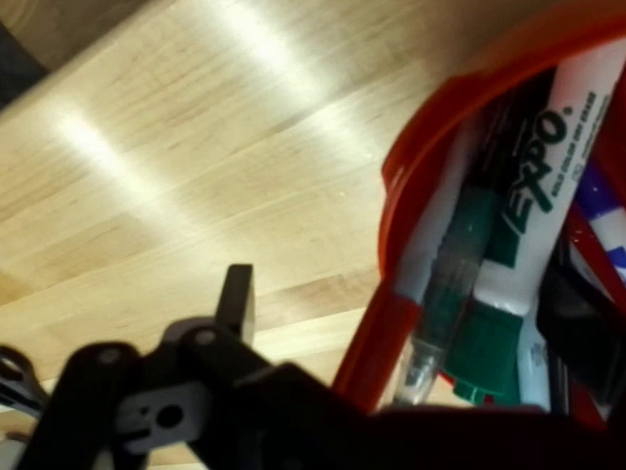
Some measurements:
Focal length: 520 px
Report the depth difference of pixel (x=11, y=342) with respect to pixel (x=66, y=142).
5.7 inches
Report the depth difference of pixel (x=269, y=284) with respect to pixel (x=424, y=87).
3.6 inches
Depth of pixel (x=196, y=165) from the viewer?
9.6 inches
Find the depth of pixel (x=295, y=111).
8.4 inches
How far into the scene is pixel (x=197, y=100), counting from the camera?
8.7 inches
